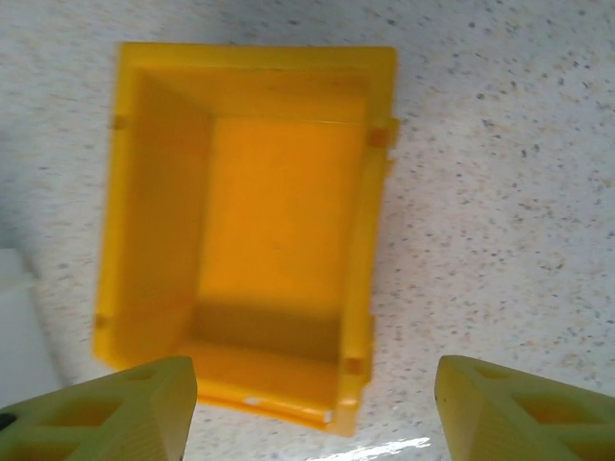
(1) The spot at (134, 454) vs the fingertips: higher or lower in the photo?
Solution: Lower
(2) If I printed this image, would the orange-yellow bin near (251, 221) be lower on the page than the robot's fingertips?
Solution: No
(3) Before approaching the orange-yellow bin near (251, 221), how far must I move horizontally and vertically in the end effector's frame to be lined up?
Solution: Left by 37 millimeters, down by 23 millimeters
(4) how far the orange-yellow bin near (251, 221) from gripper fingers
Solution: 149 millimeters
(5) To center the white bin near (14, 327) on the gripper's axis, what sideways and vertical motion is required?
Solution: Left by 214 millimeters, down by 107 millimeters
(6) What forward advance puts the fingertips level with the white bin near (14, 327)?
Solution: 141 millimeters
